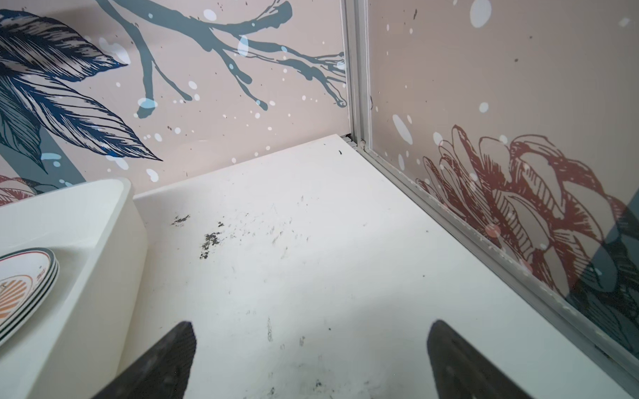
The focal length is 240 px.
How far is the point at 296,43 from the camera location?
1.469 feet

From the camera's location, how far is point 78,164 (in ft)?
1.41

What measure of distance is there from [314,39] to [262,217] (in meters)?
0.34

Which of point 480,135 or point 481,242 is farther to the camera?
point 481,242

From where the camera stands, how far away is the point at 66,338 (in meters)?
0.14

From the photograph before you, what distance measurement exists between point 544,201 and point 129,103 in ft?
2.00

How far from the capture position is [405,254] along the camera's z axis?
0.872 ft

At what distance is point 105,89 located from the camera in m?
0.40

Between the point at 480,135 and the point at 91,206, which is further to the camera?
the point at 91,206

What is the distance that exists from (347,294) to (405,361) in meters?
0.07

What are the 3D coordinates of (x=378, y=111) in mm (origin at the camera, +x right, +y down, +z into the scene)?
(118, -167, 481)

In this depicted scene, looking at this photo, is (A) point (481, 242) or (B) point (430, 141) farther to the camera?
(B) point (430, 141)

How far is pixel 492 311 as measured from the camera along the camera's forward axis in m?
0.21

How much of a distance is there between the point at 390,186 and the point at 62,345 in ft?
1.18

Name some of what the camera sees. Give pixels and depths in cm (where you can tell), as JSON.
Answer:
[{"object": "stacked sunburst plates", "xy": [10, 289]}, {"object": "bin", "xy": [95, 223], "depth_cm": 33.1}]

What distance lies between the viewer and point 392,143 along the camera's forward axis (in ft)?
1.53

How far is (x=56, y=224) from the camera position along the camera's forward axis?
1.060 feet

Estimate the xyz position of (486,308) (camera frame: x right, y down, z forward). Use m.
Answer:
(0.144, 0.088, 0.211)
